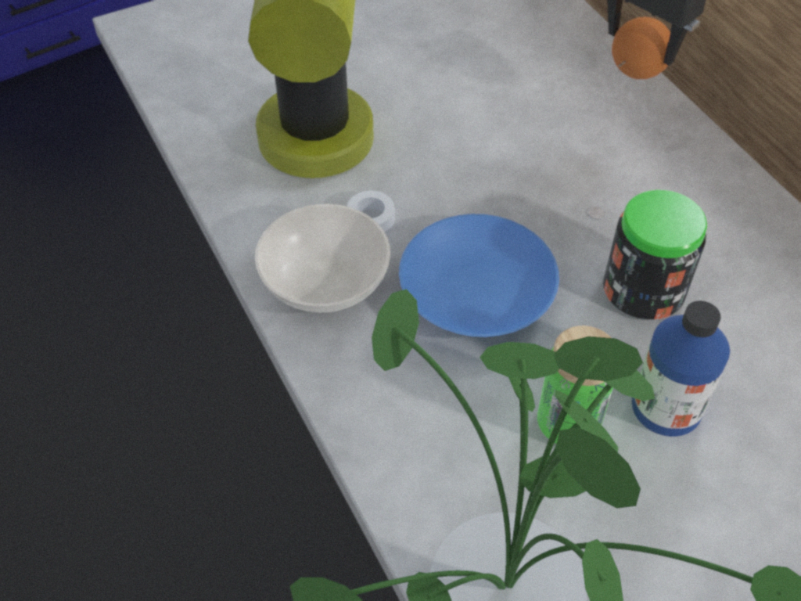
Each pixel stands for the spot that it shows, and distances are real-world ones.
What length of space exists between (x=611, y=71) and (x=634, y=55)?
8.70 inches

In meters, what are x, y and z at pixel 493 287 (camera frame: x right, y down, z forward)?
(0.099, -0.014, 1.047)

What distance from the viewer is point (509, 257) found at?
42.05 inches

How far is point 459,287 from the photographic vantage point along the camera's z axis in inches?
41.22

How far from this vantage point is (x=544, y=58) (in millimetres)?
1290

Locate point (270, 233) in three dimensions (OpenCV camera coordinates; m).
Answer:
(-0.138, -0.071, 1.048)

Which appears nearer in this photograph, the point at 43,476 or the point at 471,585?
the point at 471,585

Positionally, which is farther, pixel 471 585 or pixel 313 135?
pixel 313 135

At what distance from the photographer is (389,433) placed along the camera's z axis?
942 mm

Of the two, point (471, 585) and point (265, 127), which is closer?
point (471, 585)

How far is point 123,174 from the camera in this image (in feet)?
6.969

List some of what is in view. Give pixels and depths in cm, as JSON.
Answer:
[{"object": "jar", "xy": [655, 254], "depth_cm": 94.8}, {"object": "bottle", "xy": [683, 370], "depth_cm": 86.0}]

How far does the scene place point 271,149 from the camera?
1.138 m

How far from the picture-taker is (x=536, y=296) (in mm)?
1029

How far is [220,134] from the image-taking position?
3.938ft

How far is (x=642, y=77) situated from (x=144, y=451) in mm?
1069

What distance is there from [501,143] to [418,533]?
0.514 metres

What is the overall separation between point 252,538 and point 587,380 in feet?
3.015
